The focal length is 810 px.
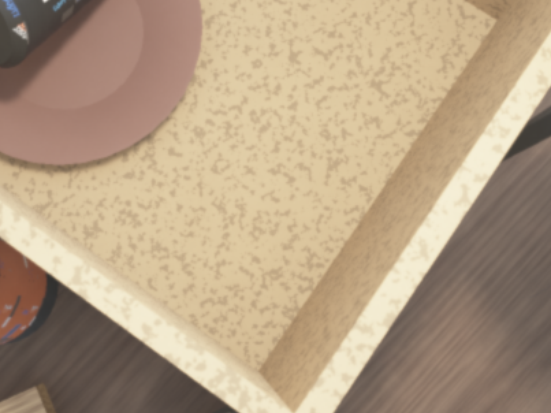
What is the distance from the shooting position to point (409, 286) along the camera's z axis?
0.306 meters

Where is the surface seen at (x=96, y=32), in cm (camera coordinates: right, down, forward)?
(-11.9, -11.7, 52.7)

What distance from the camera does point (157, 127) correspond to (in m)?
0.526

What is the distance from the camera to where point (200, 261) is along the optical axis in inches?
20.35

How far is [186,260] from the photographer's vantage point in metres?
0.516

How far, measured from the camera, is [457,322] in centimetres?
52.9

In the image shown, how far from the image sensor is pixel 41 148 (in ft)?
1.652

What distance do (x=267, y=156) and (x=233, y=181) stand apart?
2.8 cm

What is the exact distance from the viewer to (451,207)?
1.022 feet

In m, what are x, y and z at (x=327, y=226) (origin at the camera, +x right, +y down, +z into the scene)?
(0.033, 0.013, 0.527)

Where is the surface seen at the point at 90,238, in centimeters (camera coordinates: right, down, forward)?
(-11.9, 2.1, 51.3)

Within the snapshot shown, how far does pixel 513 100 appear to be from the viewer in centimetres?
31.9

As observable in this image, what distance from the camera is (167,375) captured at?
509 millimetres
